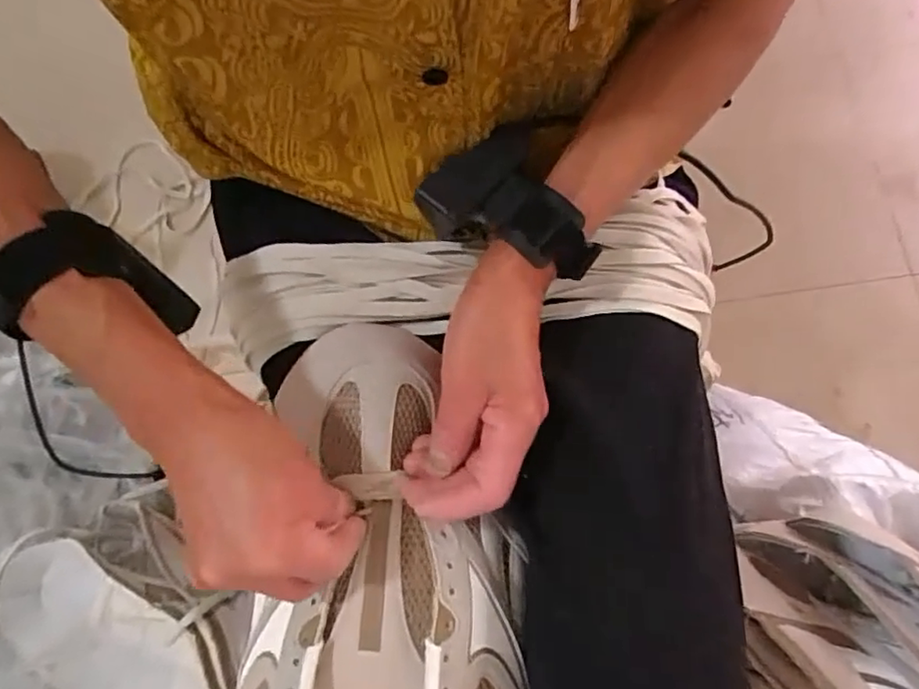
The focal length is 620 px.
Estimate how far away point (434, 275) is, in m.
0.34
